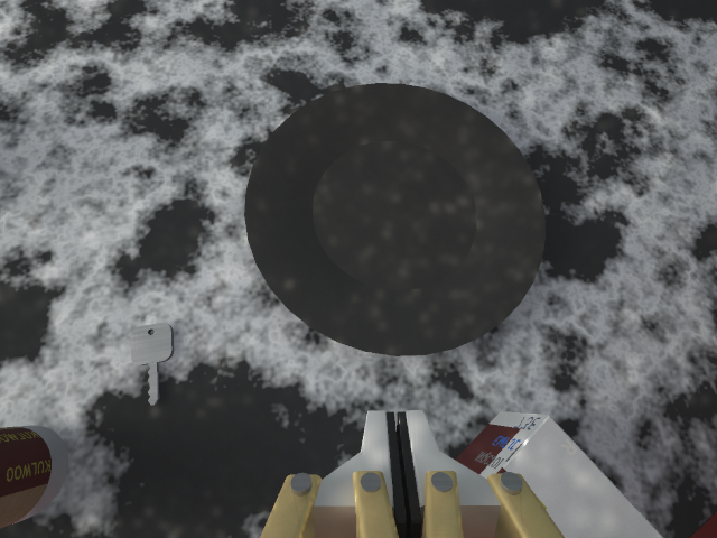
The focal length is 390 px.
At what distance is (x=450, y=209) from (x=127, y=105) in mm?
274

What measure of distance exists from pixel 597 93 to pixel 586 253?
16.2cm

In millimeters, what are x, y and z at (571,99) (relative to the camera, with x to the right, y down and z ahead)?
(192, -153, 347)

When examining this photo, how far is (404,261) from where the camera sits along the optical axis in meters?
0.282

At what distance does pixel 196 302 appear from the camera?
0.267m

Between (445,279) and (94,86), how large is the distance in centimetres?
32.3

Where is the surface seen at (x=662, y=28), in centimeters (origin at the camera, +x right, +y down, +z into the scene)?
(30.3, -23.9, 38.4)

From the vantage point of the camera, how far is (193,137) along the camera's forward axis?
12.16 inches

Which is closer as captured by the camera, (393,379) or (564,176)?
(393,379)

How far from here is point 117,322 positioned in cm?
25.9

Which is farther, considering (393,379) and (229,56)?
(229,56)

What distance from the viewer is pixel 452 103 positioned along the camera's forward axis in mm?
317

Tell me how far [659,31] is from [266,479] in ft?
1.731

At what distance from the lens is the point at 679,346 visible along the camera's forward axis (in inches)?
11.00

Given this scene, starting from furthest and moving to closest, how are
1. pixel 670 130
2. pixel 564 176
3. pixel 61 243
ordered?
pixel 670 130 → pixel 564 176 → pixel 61 243

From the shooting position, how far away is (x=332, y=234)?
285 mm

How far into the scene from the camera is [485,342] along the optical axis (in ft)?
0.890

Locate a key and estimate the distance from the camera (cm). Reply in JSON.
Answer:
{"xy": [152, 352], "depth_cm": 25.1}

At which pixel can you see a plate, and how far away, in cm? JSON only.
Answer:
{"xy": [394, 219], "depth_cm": 29.3}
